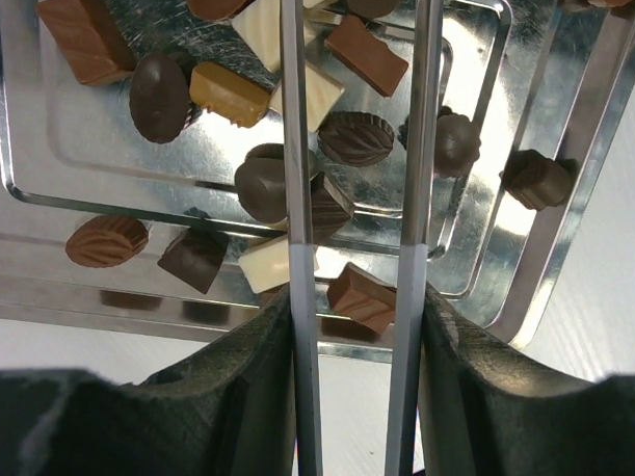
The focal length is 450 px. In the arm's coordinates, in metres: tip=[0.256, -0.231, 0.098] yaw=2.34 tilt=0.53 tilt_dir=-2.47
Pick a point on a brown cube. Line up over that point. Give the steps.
Brown cube: pixel (74, 14)
Where the gripper would land: (351, 214)
Error right in the picture ≈ -0.108 m
Error up in the picture ≈ 0.089 m
Picture right, in the arm's axes = (cos(yaw), sin(yaw)) = (cos(2.34), sin(2.34)) = (-0.696, 0.718)
Picture up, in the arm's axes = (-sin(yaw), cos(yaw)) = (-0.718, -0.696)
Move = error right * picture right + error up * picture up = -0.108 * (-0.696, 0.718) + 0.089 * (-0.718, -0.696) = (0.011, -0.139) m
Target = tip + move = (0.256, -0.231) + (0.011, -0.139) = (0.267, -0.370) m
Distance to move = sqrt(0.011^2 + (-0.139)^2) = 0.139 m
Lined up already (within 0.02 m)? 0.139 >= 0.02, so no
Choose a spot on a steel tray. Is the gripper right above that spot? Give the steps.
Steel tray: pixel (37, 159)
Where the gripper would land: (351, 214)
Error right in the picture ≈ -0.148 m
Error up in the picture ≈ 0.029 m
Picture right, in the arm's axes = (cos(yaw), sin(yaw)) = (cos(2.34), sin(2.34)) = (-0.696, 0.718)
Picture up, in the arm's axes = (-sin(yaw), cos(yaw)) = (-0.718, -0.696)
Move = error right * picture right + error up * picture up = -0.148 * (-0.696, 0.718) + 0.029 * (-0.718, -0.696) = (0.082, -0.126) m
Target = tip + move = (0.256, -0.231) + (0.082, -0.126) = (0.338, -0.357) m
Distance to move = sqrt(0.082^2 + (-0.126)^2) = 0.150 m
Lined up (within 0.02 m)? 0.150 >= 0.02, so no
